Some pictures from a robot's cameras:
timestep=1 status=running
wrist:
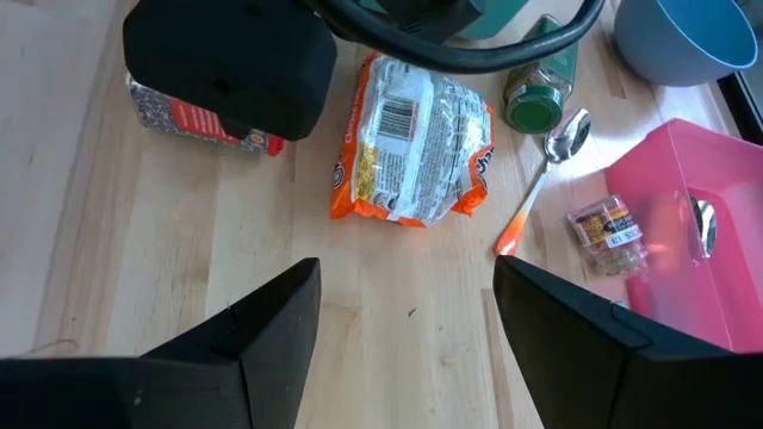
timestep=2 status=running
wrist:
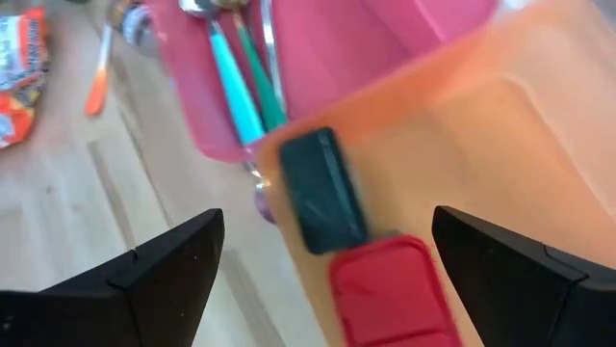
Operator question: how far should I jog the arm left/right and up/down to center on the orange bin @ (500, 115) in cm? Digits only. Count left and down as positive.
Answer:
-12.3, -1.6
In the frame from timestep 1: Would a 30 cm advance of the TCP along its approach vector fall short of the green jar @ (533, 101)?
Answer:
no
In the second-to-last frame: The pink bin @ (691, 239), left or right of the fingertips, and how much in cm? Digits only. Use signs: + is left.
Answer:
-21.5
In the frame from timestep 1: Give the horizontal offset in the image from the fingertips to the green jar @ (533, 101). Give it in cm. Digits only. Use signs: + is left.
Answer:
-11.3
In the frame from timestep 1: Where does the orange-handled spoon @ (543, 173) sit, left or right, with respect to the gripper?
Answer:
right
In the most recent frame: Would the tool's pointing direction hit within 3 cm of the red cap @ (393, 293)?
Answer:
no
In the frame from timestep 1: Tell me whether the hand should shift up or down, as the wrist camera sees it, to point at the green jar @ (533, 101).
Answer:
up
